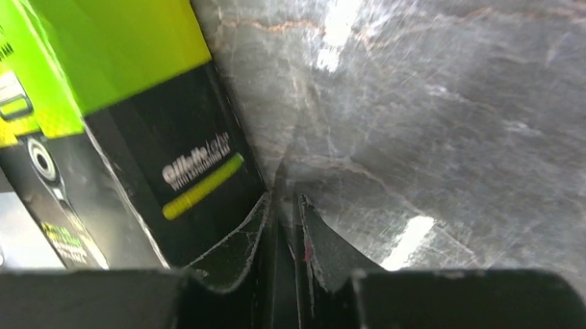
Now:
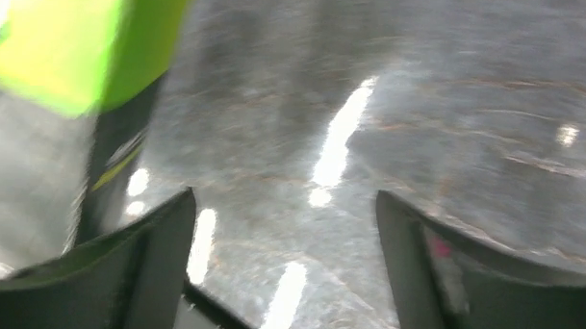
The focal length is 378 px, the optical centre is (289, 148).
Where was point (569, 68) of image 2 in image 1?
out of view
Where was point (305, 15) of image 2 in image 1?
out of view
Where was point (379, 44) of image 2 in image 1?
out of view
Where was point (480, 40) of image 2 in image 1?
out of view
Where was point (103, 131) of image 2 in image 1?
moved
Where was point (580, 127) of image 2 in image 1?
out of view
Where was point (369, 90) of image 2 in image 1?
out of view
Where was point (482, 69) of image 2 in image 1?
out of view
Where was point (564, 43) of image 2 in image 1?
out of view
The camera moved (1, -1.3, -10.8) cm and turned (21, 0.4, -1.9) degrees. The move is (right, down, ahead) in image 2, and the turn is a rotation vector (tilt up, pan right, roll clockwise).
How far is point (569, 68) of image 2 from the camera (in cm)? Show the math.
Match in image 1: out of view, so can't triangulate
Depth by eye ≈ 14.7 cm
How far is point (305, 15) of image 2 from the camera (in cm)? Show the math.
Match in image 1: out of view, so can't triangulate
Depth by eye ≈ 20.1 cm
